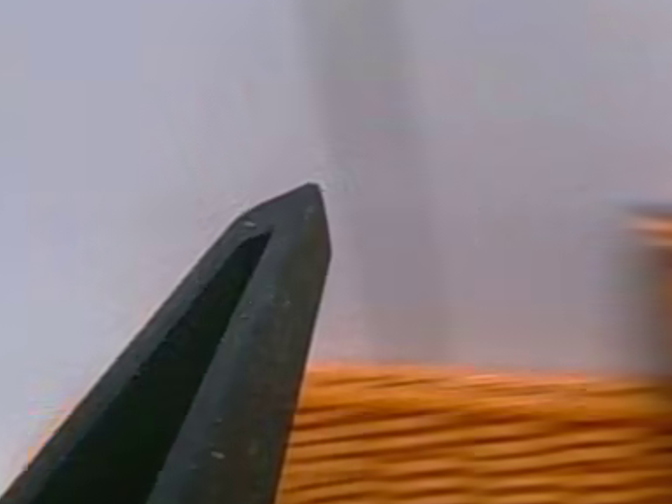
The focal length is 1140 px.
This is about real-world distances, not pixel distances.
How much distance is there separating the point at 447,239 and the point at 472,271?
1.1cm

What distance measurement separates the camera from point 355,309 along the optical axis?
0.289 metres

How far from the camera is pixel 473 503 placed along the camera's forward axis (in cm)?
29.8

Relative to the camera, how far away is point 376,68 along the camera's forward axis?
0.235m

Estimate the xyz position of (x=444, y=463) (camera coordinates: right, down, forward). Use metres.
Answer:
(0.029, 0.055, 0.295)

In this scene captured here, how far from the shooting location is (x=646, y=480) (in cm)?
28.4

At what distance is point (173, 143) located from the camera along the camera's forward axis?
26.3cm

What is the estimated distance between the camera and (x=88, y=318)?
31.6 cm

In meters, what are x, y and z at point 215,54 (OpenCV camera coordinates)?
(-0.023, -0.040, 0.243)

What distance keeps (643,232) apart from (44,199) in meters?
0.140

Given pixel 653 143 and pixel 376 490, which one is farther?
pixel 376 490

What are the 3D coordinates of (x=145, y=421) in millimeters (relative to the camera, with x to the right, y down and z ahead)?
(-16, 15, 107)

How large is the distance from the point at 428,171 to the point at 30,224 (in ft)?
0.331

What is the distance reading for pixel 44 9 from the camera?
9.70 inches

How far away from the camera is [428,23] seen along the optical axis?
8.85 inches

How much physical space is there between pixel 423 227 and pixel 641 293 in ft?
0.175

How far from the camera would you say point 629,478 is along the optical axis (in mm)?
285

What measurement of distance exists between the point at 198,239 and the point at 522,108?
9.0cm

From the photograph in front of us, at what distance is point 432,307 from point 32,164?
0.096 metres
